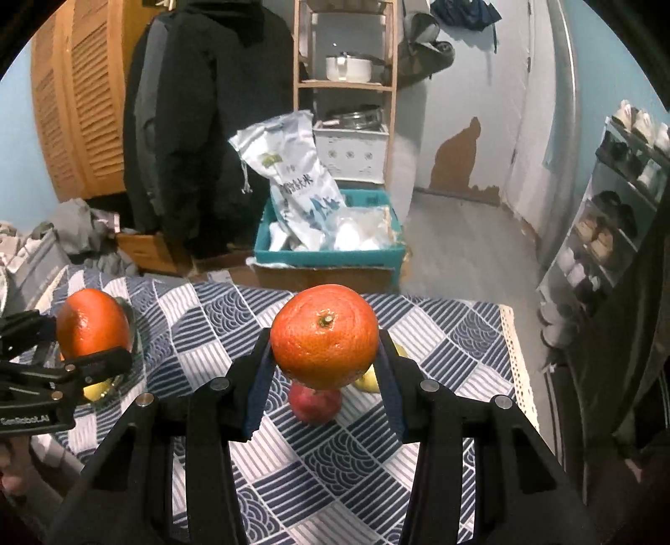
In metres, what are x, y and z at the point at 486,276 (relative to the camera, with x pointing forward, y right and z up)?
(1.022, 0.745, -0.025)

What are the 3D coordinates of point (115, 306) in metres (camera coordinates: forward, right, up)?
(0.133, -0.143, -0.024)

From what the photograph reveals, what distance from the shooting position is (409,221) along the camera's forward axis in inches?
52.54

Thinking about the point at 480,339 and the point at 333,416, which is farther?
the point at 480,339

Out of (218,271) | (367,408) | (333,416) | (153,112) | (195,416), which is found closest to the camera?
(195,416)

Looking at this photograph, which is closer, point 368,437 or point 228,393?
point 228,393

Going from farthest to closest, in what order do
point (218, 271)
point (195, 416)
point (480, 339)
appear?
point (218, 271) > point (480, 339) > point (195, 416)

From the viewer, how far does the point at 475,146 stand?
4.290ft

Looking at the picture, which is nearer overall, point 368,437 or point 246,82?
point 368,437

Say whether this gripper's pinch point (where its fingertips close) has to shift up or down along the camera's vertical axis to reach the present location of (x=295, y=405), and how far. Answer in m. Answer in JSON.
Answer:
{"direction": "down", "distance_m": 0.126}

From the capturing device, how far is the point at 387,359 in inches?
3.71

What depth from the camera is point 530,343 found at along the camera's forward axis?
743 millimetres

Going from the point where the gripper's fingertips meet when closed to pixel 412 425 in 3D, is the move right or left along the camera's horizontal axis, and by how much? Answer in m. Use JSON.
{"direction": "right", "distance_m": 0.025}

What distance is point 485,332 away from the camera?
37.3 cm

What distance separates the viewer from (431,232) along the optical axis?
1.26 m

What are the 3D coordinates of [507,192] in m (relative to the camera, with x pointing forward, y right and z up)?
(1.430, 1.293, 0.555)

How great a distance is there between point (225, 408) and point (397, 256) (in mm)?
555

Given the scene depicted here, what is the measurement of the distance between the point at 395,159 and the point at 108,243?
1.33 metres

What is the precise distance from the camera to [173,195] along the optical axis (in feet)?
1.90

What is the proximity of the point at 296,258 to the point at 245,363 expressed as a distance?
0.49 meters

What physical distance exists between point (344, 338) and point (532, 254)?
5.202 feet

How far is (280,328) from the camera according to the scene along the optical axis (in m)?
0.10

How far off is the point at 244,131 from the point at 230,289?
0.34 m

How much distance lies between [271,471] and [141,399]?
0.907 ft

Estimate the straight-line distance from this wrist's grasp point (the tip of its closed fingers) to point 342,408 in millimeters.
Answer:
247

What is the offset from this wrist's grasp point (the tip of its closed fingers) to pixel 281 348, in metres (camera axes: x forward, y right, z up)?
(-0.031, -0.018, 0.006)

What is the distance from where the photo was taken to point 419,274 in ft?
3.40
